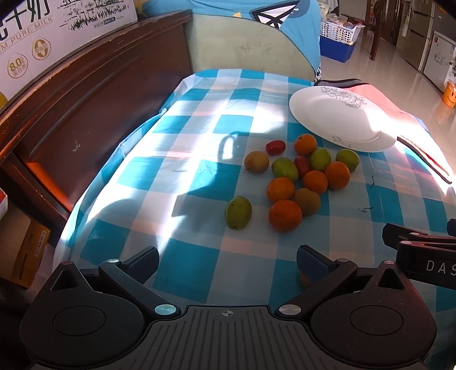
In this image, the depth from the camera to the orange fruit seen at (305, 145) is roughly 25.7 centimetres.
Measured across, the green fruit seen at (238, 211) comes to 2.7 centimetres.
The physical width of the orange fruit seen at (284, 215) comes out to 3.4 centimetres.
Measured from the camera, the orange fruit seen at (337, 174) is 22.1 centimetres away.
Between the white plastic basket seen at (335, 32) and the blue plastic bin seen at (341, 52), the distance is 18.8 centimetres.
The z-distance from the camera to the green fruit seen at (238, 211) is 20.8 centimetres.
